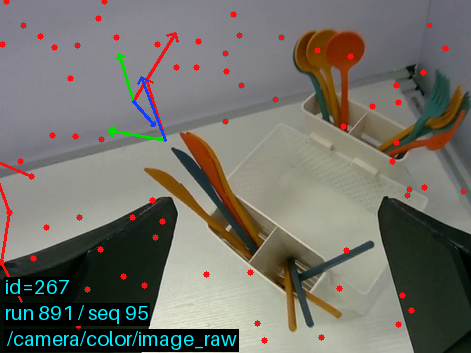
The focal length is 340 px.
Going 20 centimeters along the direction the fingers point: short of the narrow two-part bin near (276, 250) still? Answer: nope
